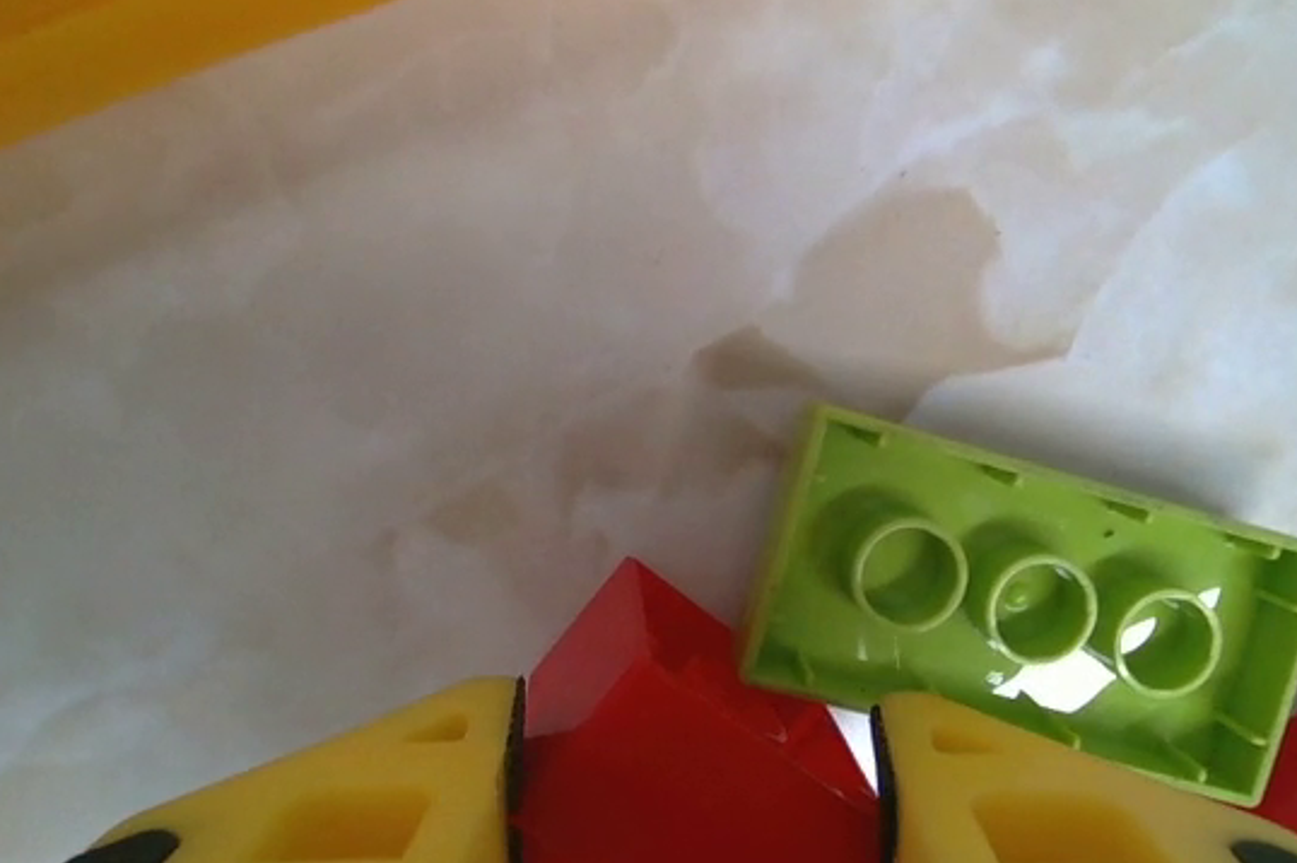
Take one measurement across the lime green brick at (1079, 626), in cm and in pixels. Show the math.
Physical span ~ 6.3 cm
Opposite edges: (774, 539), (1295, 688)
Span in pixels = sqrt((1295 - 774)**2 + (688 - 539)**2) = 542 px
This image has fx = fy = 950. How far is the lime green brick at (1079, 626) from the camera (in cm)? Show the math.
Depth = focal length * physical span / span in pixels = 950 * 6.3 / 542 = 11.0 cm
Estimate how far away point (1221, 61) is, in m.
0.116
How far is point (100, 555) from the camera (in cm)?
10.9
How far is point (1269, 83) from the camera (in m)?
0.117
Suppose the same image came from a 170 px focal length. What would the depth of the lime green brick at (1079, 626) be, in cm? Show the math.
Depth = focal length * physical span / span in pixels = 170 * 6.3 / 542 = 2.0 cm
